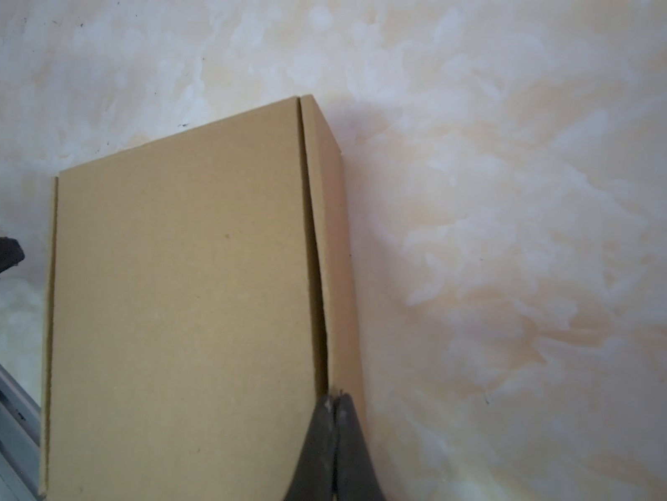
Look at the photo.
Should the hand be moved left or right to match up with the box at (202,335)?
left

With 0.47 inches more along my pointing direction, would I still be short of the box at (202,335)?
yes

